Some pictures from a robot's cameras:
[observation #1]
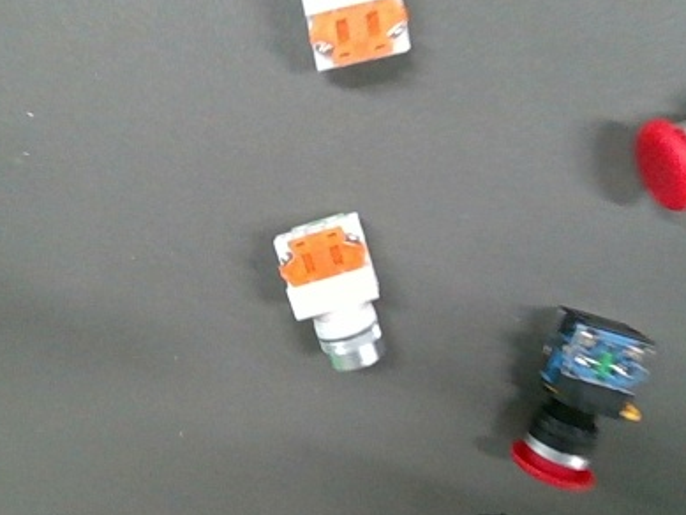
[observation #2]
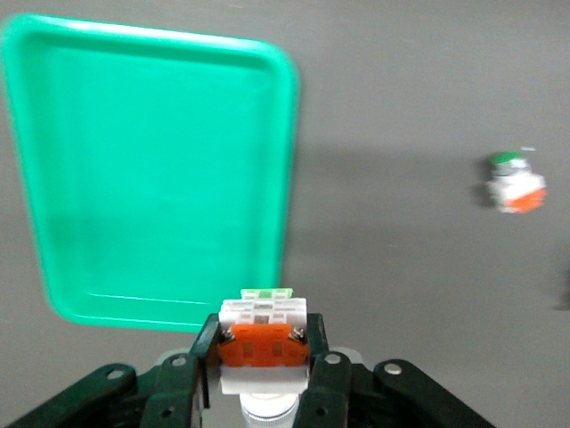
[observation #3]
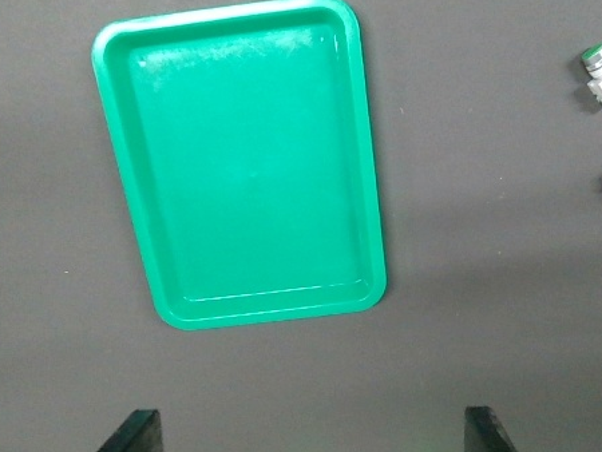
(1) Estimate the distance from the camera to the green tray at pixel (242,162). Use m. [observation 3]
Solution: Roughly 0.575m
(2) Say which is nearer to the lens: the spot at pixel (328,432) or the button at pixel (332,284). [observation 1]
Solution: The button at pixel (332,284)
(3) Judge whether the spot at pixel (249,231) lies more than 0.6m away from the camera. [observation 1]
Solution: No
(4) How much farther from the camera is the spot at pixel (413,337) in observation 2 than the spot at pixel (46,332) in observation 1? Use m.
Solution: 0.156m
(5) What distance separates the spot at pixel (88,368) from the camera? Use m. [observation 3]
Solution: Roughly 0.663m
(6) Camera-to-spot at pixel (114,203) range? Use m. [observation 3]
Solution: Roughly 0.601m
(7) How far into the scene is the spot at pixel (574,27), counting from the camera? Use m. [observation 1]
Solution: Roughly 0.286m
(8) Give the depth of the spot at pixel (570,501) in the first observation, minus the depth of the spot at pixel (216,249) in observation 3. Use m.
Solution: -0.266m
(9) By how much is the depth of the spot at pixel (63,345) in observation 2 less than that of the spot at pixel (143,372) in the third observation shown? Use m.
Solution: 0.192m
